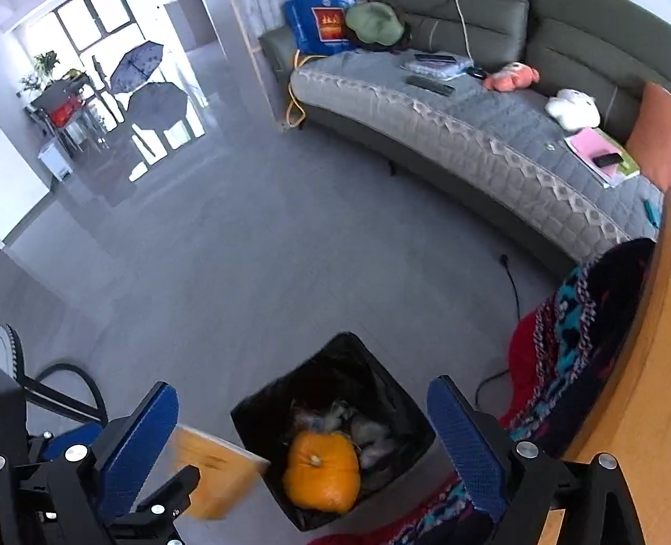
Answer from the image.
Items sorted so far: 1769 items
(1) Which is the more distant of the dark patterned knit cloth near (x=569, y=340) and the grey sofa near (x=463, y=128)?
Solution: The grey sofa.
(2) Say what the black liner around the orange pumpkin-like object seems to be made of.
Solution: Thin plastic
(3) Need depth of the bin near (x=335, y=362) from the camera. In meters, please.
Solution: ~0.730 meters.
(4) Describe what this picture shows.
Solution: A gripper with blue pads is held above a black-lined bin containing an orange pumpkin-like object, in a room with a grey floor, a long sofa with items on it, and an open umbrella near the windows.
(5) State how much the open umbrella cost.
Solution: Can't tell from the photo
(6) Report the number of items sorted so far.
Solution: 1769 items
